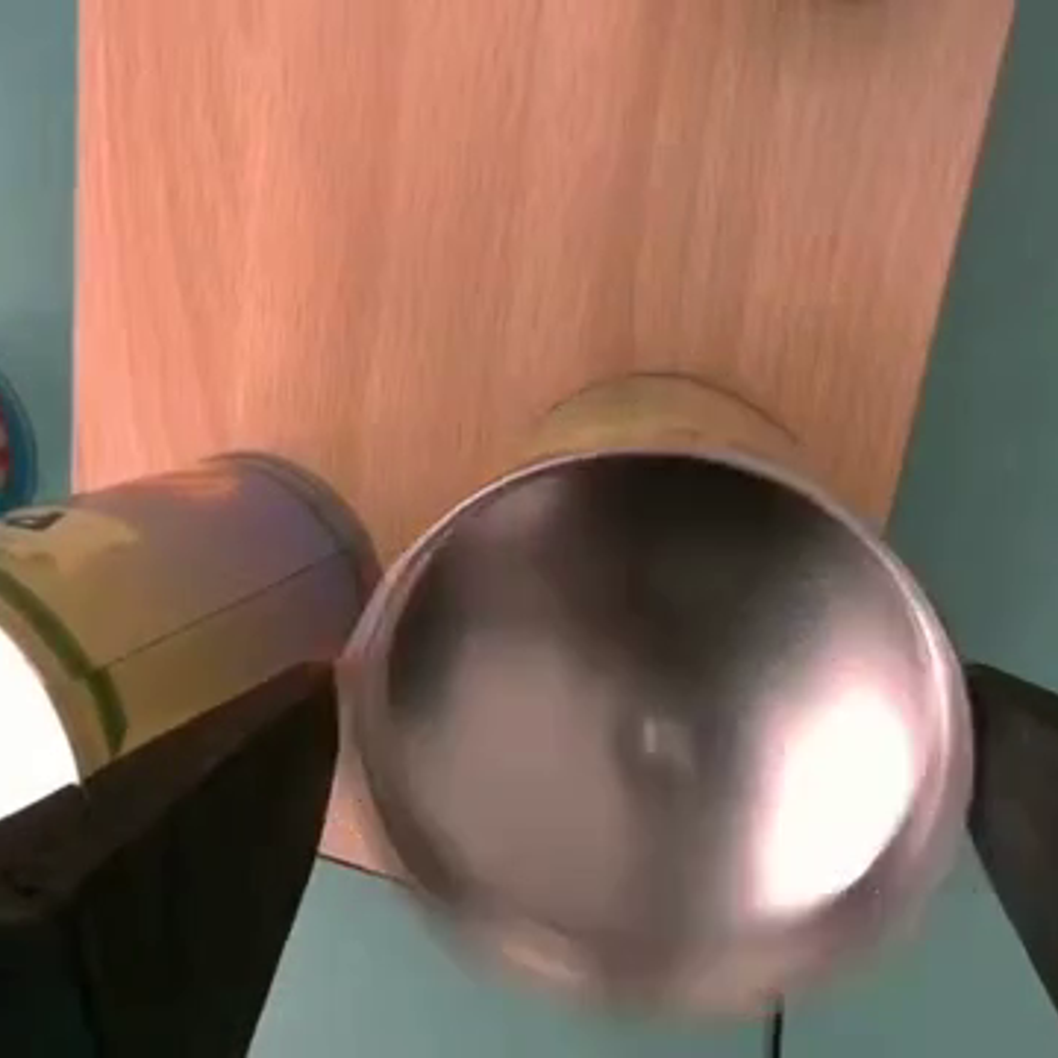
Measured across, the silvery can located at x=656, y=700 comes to 6.6 centimeters.
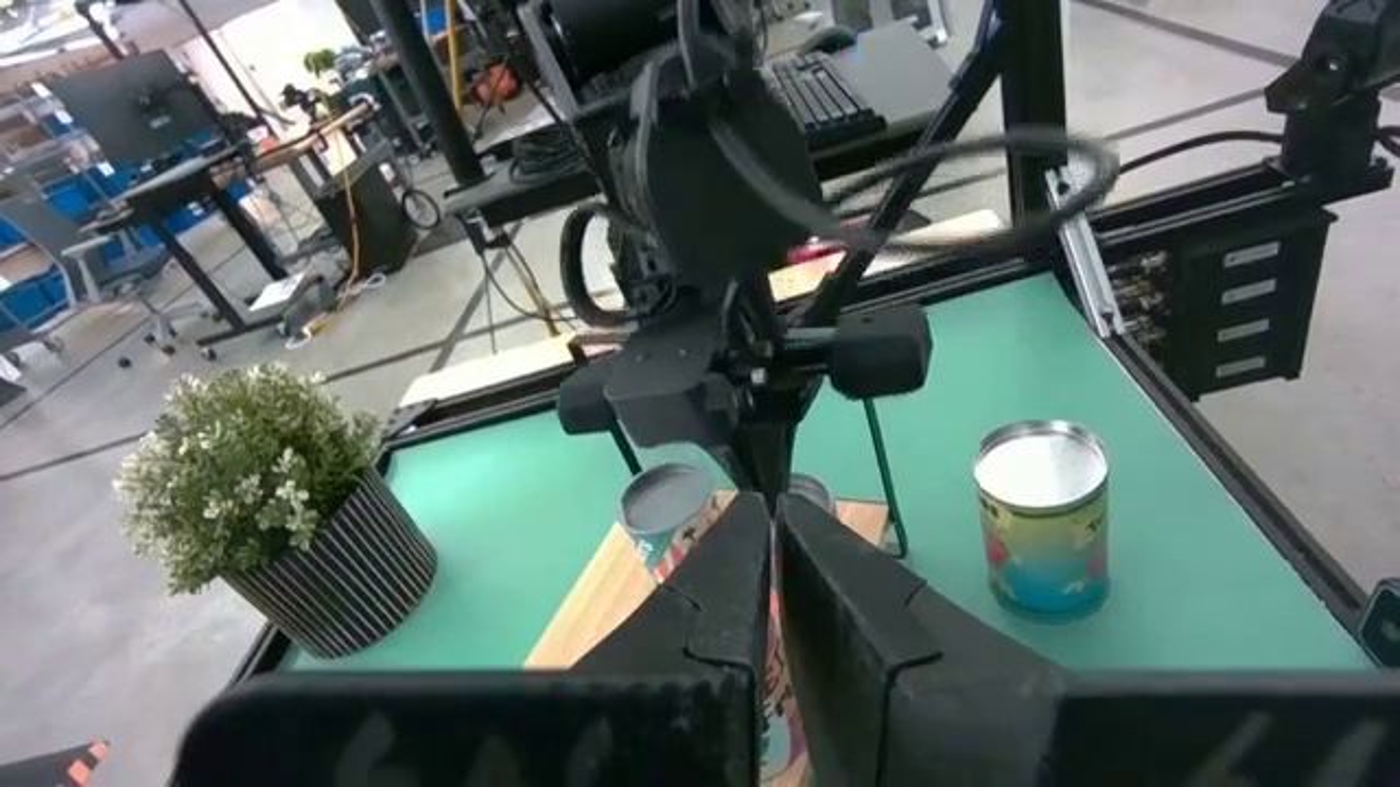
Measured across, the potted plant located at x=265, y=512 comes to 14.7 centimeters.
